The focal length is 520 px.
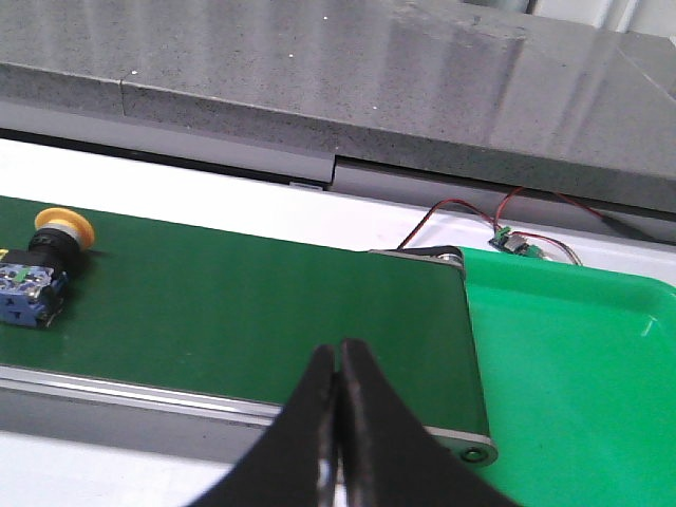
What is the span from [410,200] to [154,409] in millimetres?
378

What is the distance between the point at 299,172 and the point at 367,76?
0.504 ft

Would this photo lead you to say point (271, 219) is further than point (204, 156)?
No

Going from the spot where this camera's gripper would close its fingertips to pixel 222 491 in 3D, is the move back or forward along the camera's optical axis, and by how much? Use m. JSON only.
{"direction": "back", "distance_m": 0.054}

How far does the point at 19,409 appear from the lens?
1.036 ft

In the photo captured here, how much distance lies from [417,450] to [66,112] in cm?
59.3

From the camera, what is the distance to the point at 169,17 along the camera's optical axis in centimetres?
69.5

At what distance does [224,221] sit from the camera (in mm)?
524

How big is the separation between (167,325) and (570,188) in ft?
1.409

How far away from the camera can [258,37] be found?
0.686 m

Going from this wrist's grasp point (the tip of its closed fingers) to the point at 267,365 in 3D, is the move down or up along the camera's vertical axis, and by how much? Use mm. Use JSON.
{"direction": "down", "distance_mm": 44}

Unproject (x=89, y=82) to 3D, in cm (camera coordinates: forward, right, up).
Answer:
(52.4, -24.5, 15.8)

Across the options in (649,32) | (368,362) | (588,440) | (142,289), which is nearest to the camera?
(368,362)

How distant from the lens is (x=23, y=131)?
57.8 centimetres

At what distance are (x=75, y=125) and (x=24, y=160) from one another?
63 mm

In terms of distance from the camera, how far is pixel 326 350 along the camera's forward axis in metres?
0.107

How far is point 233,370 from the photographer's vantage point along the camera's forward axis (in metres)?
0.311

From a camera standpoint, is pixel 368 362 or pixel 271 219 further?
pixel 271 219

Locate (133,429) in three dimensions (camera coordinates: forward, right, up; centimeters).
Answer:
(32.0, -12.3, -11.5)

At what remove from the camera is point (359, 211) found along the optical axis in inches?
22.47

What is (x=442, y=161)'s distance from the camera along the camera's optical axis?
0.543 m

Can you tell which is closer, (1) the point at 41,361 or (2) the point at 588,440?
(1) the point at 41,361

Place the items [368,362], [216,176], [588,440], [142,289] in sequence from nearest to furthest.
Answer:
[368,362]
[142,289]
[588,440]
[216,176]

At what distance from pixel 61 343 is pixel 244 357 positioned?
0.349ft

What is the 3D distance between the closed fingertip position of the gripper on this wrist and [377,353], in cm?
22.4

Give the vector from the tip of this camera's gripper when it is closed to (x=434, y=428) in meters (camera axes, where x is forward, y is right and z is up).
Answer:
(0.182, 0.054, -0.075)

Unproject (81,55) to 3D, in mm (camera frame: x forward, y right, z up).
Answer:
(560, -270, 198)
